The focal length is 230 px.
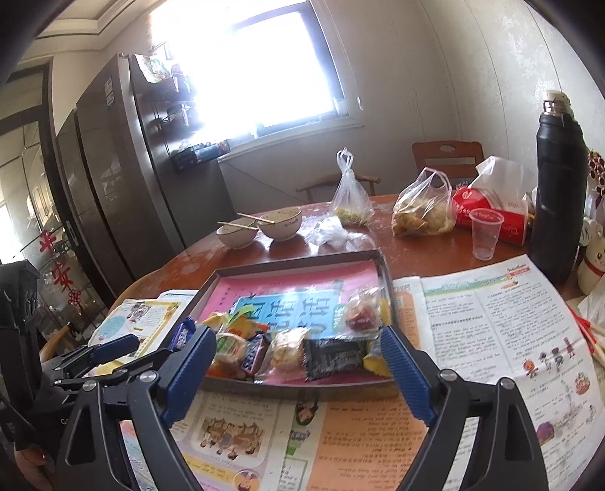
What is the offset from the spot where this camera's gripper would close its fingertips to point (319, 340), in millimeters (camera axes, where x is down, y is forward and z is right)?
(39, 93, 18)

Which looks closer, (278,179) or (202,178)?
(202,178)

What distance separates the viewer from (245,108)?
3.999 feet

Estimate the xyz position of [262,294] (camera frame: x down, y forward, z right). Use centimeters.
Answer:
(4.9, 37.4, -6.2)

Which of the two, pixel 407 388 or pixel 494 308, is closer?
pixel 407 388

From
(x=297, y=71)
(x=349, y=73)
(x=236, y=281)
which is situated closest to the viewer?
(x=236, y=281)

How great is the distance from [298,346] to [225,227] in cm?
48.7

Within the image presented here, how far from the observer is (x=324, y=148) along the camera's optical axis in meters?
1.225

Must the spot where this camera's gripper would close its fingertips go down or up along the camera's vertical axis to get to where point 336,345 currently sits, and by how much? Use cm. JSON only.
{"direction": "down", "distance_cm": 4.2}

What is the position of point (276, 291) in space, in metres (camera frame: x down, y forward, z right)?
(0.044, 0.371, -0.038)

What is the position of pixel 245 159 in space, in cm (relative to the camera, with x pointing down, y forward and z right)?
(-65.5, 131.4, -33.9)

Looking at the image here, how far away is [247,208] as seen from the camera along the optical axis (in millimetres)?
1478

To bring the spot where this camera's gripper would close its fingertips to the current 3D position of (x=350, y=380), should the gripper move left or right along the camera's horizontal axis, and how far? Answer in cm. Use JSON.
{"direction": "right", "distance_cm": 4.5}

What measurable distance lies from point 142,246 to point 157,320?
0.788 meters

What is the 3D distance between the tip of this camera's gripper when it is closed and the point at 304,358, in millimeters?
102

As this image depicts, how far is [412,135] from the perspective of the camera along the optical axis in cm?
106.9

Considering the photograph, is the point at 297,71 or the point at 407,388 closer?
the point at 407,388

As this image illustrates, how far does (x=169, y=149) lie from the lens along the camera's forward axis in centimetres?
89.3

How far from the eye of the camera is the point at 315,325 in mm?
287

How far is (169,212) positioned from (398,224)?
3.096 ft

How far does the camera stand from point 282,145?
1.249 metres

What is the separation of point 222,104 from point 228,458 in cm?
167.5

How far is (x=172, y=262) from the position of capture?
0.655 m

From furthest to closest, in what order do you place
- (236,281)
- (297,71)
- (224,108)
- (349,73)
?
(224,108) > (297,71) > (349,73) > (236,281)

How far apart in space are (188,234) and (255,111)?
88.8 centimetres

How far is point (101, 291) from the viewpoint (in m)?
1.314

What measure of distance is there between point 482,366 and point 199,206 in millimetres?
1279
